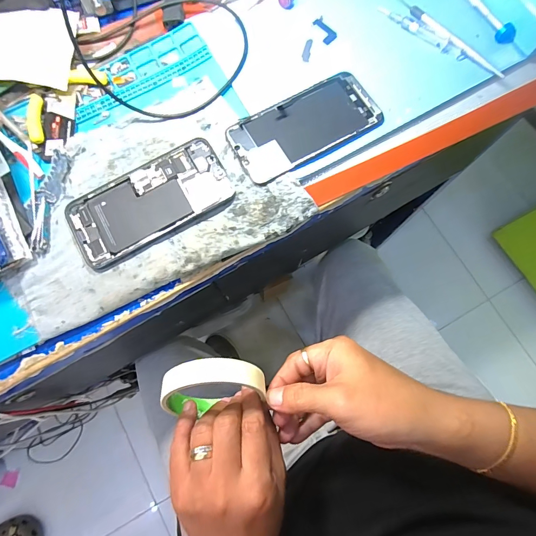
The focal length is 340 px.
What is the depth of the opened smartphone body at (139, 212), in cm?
34.1
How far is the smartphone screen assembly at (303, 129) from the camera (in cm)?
35.8
